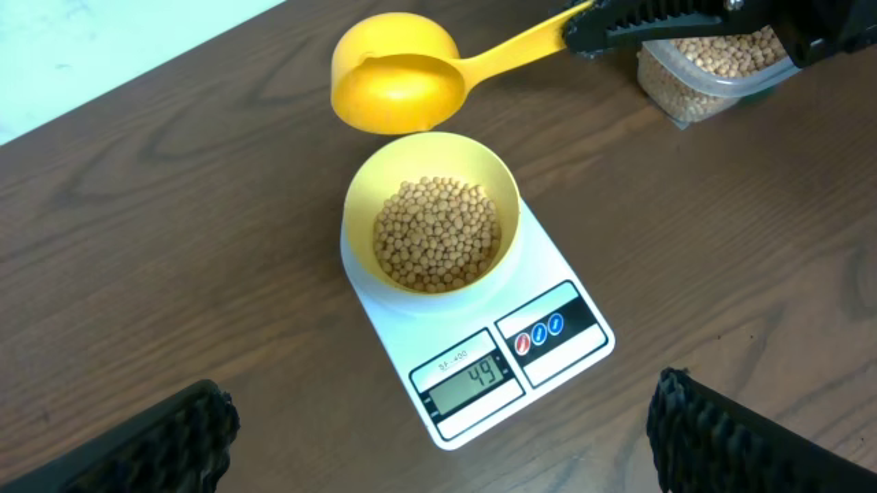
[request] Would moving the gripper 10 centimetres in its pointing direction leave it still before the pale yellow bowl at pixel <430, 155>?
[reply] yes
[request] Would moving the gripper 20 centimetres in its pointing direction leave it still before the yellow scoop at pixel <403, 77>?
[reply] no
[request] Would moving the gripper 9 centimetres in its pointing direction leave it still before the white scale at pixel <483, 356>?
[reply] yes
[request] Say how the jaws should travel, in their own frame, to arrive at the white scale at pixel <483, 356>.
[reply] Move the gripper 3.0 centimetres to the right, 14.3 centimetres down and 18.7 centimetres forward.
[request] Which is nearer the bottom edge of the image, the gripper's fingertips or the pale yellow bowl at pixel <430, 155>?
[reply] The gripper's fingertips are nearer the bottom of the image than the pale yellow bowl at pixel <430, 155>.
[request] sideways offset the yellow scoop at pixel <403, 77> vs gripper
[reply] About 1.8 centimetres to the left, I think.
